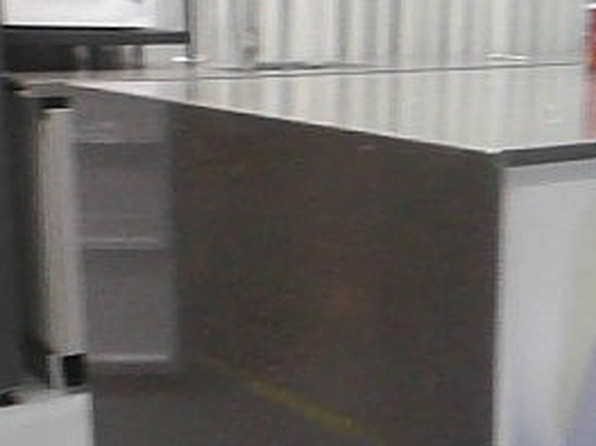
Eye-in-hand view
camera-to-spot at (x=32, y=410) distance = 2.82 metres
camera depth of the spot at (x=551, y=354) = 1.31 metres
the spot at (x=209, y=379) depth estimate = 1.30 metres
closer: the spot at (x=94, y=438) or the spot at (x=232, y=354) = The spot at (x=232, y=354)
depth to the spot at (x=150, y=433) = 1.44 metres
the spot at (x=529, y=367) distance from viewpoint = 1.28 metres
